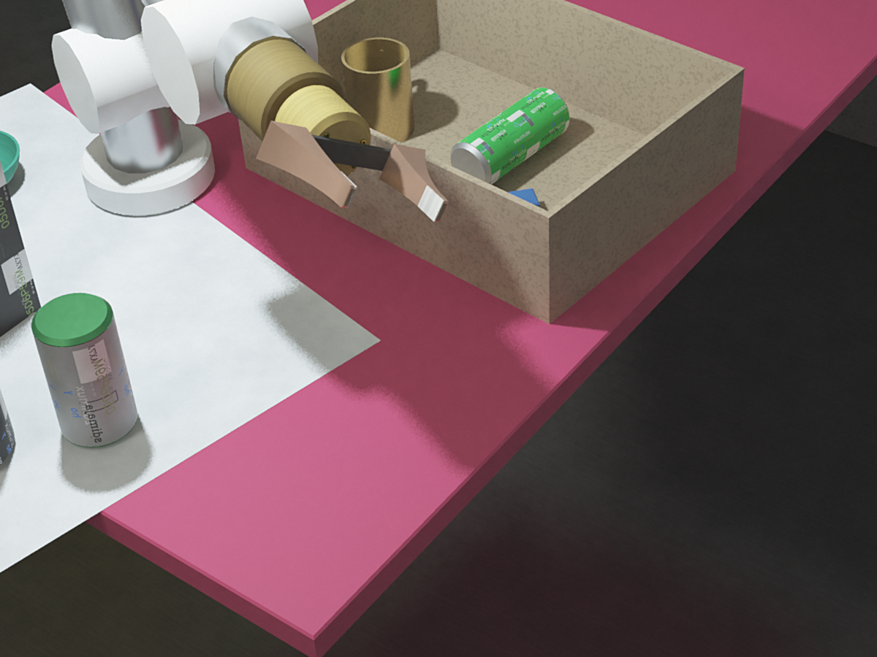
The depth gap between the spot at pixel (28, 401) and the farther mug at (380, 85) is 0.22 metres.
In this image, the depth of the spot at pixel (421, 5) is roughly 1.73 metres.
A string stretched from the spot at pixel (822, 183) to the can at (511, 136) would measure 1.24 metres.
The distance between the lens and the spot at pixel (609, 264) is 1.46 metres.
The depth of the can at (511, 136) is 1.56 metres.
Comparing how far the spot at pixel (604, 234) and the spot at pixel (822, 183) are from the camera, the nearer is the spot at pixel (604, 234).
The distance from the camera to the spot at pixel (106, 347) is 1.27 metres.
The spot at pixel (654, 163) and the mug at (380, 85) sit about 0.31 metres from each other.
